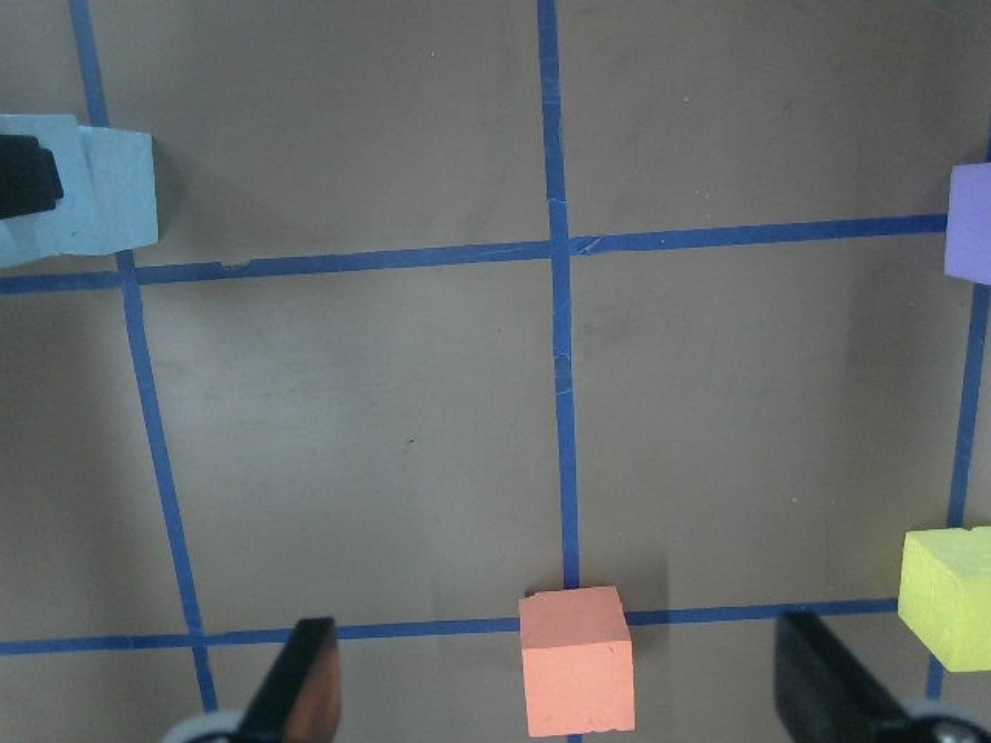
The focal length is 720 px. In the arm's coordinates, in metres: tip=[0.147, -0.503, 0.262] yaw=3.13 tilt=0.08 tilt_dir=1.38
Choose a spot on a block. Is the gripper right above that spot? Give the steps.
Block: pixel (573, 630)
Spot straight below the gripper: (526, 381)
Error right in the picture ≈ 0.024 m
Error up in the picture ≈ -0.140 m
Picture right, in the arm's axes = (cos(yaw), sin(yaw)) = (cos(3.13), sin(3.13)) = (-1.000, 0.012)
Picture up, in the arm's axes = (-sin(yaw), cos(yaw)) = (-0.012, -1.000)
Move = error right × picture right + error up × picture up = 0.024 × (-1.000, 0.012) + (-0.140) × (-0.012, -1.000) = (-0.022, 0.140) m
Goal = tip + move = (0.147, -0.503) + (-0.022, 0.140) = (0.125, -0.363) m
Length of the move = √((-0.022)² + 0.140²) = 0.142 m
Lined up (within 0.02 m)? 0.142 ≥ 0.02, so no
